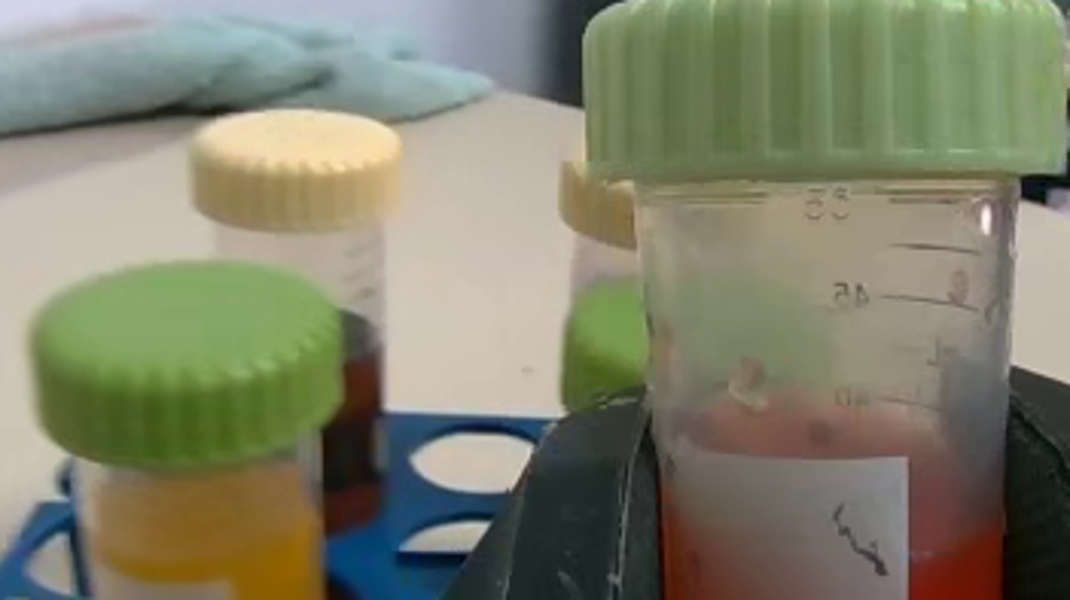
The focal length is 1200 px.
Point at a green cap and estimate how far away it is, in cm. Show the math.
Location: (178, 367)
Endpoints: (35, 365), (339, 365)
Size in pixels = 339 - 35 = 304 px
True size: about 3.5 cm
Distance = focal length * true size / size in pixels = 1200 * 3.5 / 304 = 13.8 cm
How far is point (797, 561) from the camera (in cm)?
7.8
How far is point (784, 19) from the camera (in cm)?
7.1
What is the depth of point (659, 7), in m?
0.075
